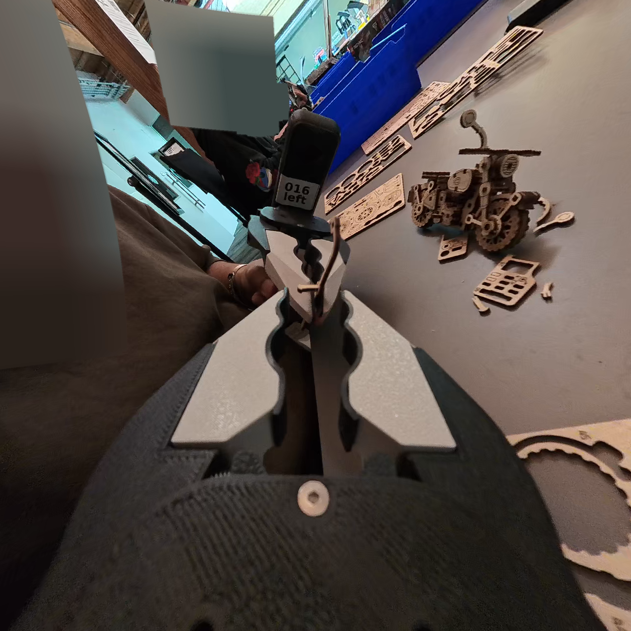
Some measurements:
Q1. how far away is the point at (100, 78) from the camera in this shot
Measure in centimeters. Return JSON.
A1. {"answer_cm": 438}

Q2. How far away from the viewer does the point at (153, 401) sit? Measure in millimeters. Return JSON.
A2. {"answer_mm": 73}

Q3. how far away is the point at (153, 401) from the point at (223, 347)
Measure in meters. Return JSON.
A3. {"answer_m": 0.03}

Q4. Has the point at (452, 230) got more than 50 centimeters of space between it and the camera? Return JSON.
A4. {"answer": false}

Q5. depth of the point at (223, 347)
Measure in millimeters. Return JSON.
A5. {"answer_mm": 92}

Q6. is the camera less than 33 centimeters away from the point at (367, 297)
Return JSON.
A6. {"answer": true}

